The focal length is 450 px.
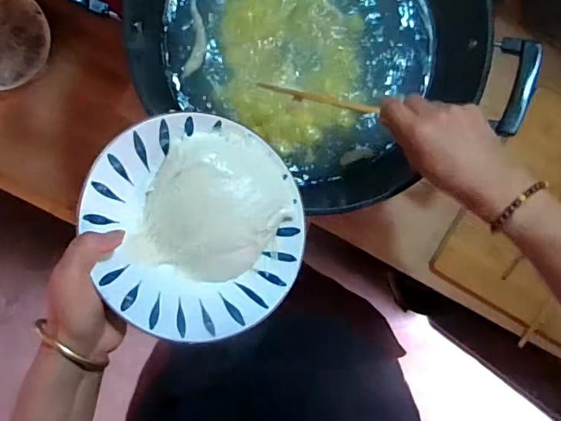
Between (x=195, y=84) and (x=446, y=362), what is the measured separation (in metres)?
1.577

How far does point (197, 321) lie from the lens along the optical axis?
1.268ft

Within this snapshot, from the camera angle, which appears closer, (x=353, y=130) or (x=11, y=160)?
(x=353, y=130)

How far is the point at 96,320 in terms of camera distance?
0.342 m

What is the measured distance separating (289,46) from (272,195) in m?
0.217

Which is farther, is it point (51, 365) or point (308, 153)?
point (308, 153)

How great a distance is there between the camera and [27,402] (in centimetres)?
32.8

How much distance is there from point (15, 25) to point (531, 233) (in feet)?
2.782

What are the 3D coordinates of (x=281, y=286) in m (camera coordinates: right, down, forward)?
(0.001, 0.069, 0.415)

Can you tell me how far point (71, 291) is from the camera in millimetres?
326

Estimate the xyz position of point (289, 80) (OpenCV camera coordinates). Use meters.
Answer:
(0.011, -0.155, 0.542)

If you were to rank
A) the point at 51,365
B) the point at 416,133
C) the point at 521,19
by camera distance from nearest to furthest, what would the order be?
the point at 51,365 < the point at 416,133 < the point at 521,19

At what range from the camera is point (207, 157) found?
1.293ft

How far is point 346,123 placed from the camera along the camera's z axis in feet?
1.824

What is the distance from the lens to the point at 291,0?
1.759 feet

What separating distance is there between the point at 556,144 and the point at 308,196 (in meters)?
0.441

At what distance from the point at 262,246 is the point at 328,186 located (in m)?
0.168

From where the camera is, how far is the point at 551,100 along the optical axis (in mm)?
712

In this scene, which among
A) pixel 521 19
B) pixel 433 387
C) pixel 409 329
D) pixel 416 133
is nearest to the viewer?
pixel 416 133

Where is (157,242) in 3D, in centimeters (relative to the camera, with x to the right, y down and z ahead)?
(-11.3, 2.9, 41.7)

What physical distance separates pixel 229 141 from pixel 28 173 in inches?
25.39

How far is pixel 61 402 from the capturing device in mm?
337

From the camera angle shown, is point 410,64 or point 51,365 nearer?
point 51,365
